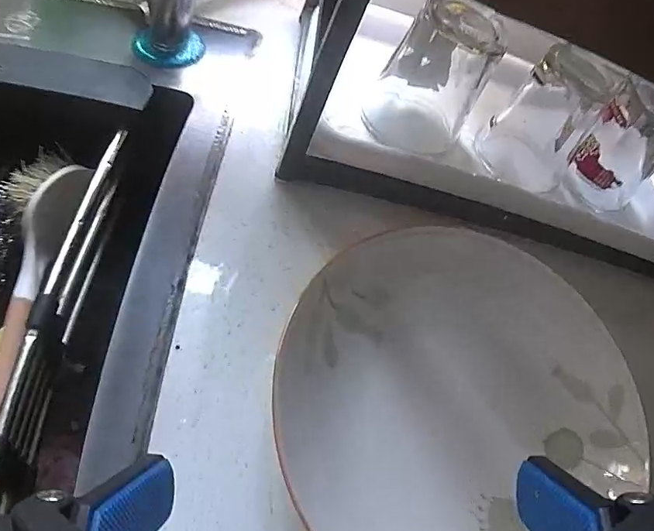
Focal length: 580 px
Compute the depth of the spot at column 188, row 145 in camera coordinates. 30.1 cm
Please tell me the depth of the spot at column 581, row 378 as seen from the camera. 27.4 cm
Give me the depth of the spot at column 487, row 527. 23.4 cm
distance camera the spot at column 16, row 303 28.0 cm
What's the distance to the spot at column 580, row 362 from the camera position? 27.5 cm
